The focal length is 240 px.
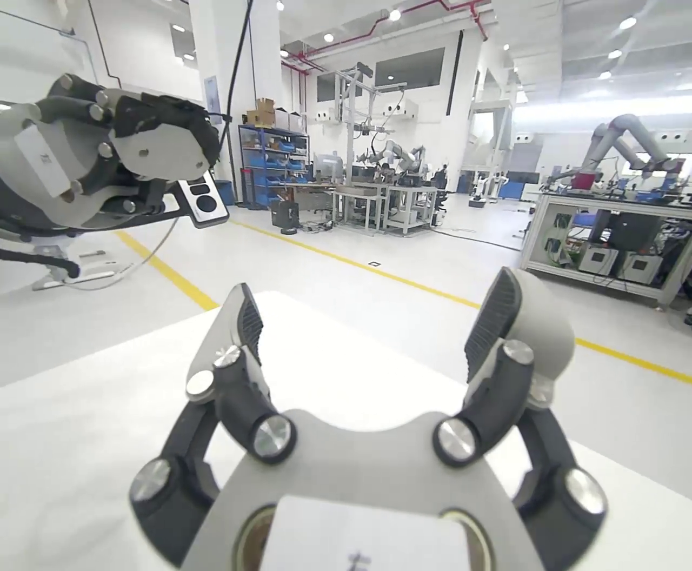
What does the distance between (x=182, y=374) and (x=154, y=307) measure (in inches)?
70.18

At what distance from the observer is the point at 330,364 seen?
49.2 cm

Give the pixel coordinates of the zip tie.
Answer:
(228, 118)

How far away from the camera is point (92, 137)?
0.14 m

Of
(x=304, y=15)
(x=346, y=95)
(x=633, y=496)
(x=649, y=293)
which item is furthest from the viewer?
(x=304, y=15)

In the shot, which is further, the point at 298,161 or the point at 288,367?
the point at 298,161

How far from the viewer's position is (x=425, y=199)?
4.53 meters

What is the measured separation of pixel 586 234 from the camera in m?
3.21

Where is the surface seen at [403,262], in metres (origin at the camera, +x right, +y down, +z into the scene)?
(0.452, -0.058, 3.019)

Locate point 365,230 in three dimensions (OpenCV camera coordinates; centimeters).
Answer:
(-2.7, -62.9, 410.5)

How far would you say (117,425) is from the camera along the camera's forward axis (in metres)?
0.34

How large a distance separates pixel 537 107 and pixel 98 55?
397.32 inches

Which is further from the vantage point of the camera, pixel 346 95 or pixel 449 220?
pixel 449 220

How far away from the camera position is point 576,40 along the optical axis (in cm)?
549.4

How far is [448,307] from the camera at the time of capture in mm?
2113

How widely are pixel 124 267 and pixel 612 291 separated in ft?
16.15

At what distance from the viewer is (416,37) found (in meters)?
6.31

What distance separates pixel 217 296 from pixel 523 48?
797.4cm
